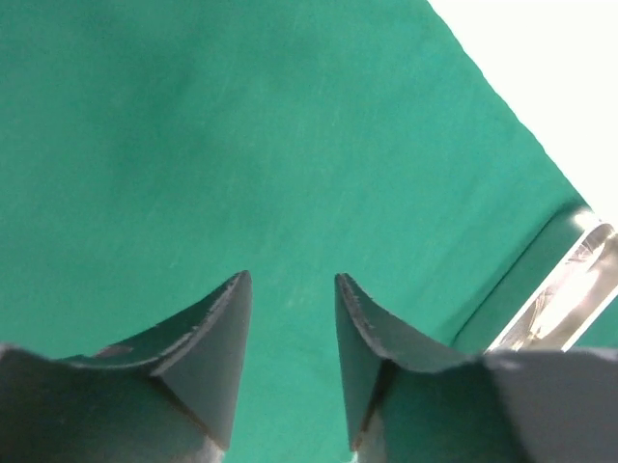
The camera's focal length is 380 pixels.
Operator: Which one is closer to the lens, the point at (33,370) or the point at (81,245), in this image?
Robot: the point at (33,370)
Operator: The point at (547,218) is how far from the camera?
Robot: 42.3 cm
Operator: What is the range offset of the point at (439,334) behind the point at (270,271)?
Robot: 12.7 cm
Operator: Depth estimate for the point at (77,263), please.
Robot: 26.1 cm
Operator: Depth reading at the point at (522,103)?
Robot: 34.4 cm
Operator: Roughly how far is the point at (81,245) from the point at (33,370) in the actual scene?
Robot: 25.5 cm
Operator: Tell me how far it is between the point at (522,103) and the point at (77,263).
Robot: 39.2 cm
